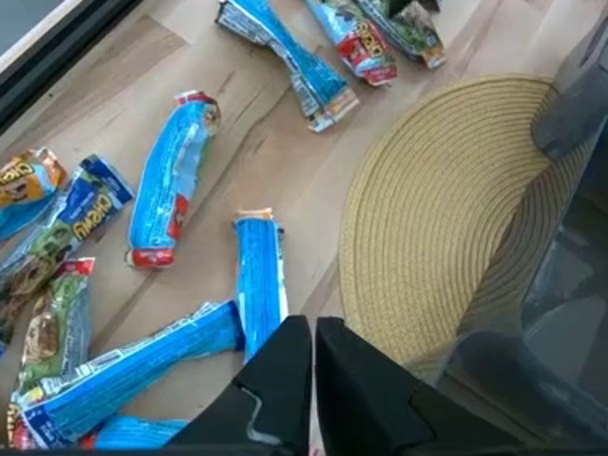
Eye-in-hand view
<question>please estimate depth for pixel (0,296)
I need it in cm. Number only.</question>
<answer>27.3</answer>
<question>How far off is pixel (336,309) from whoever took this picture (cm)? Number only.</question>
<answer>34.6</answer>
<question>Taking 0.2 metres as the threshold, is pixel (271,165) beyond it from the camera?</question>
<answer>Yes</answer>
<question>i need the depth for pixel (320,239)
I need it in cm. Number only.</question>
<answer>36.0</answer>
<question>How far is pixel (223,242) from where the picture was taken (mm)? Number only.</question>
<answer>342</answer>
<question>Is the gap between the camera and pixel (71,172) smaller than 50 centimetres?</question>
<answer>Yes</answer>
